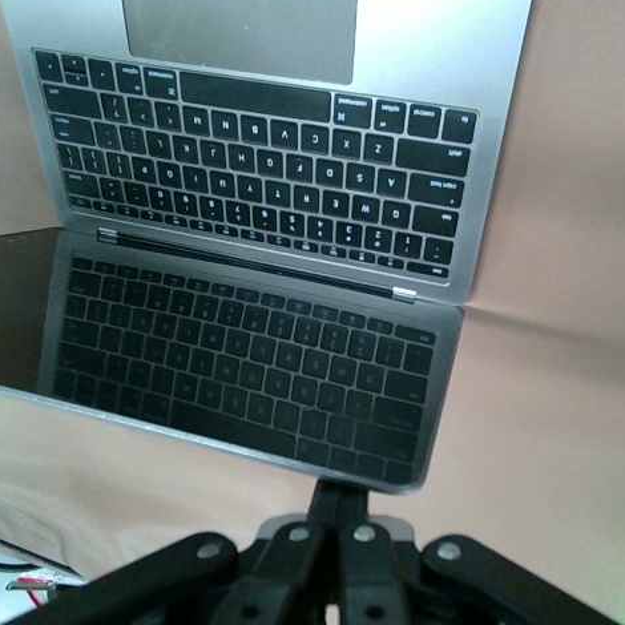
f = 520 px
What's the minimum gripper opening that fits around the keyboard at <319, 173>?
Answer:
10.2 cm.
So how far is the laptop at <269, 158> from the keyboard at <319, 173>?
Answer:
3.3 cm.
